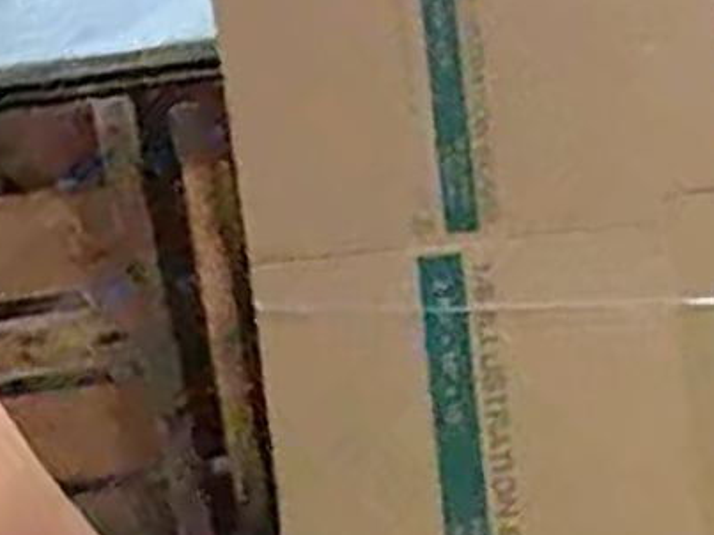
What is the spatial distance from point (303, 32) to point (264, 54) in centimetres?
5.9

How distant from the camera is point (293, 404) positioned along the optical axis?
1.754m

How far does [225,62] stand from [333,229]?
25.5 centimetres

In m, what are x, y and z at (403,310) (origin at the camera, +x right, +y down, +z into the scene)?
(0.059, 0.055, 1.715)

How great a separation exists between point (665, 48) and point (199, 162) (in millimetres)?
617

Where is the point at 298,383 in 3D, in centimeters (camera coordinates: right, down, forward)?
(-7.4, 14.9, 174.4)

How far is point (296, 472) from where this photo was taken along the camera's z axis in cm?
176.0

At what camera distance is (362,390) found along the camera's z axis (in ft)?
5.697

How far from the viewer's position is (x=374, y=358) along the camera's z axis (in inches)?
67.97

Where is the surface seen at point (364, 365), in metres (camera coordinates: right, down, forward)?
(0.010, 0.126, 1.731)

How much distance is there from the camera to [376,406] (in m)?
1.733

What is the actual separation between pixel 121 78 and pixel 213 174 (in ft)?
0.634

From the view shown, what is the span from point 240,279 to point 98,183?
25.1cm

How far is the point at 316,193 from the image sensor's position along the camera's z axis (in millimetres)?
1732

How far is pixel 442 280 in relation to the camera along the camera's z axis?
1692 mm

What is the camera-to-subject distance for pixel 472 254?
166.9 centimetres

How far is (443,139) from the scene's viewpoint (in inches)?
65.76
